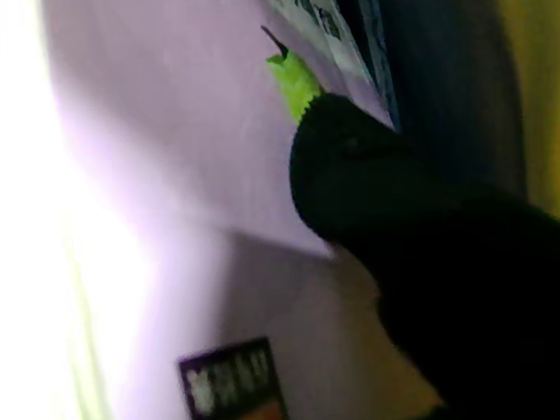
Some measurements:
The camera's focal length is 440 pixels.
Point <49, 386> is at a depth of 0.05 metres.
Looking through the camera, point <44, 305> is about 0.06 metres away.
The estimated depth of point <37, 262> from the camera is 0.06 metres.
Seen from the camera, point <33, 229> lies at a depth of 0.06 metres.
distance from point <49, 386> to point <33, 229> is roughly 0.02 metres
